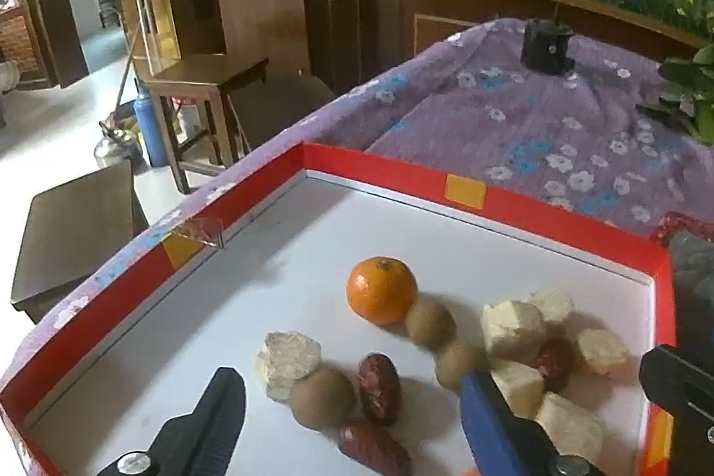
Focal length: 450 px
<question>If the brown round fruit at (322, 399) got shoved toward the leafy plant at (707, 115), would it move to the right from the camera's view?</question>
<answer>yes</answer>
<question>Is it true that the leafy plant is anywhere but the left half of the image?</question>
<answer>yes</answer>
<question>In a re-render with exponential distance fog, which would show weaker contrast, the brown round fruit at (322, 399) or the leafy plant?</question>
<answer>the leafy plant</answer>
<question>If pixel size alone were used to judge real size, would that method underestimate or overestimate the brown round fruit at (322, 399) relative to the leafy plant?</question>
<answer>overestimate</answer>
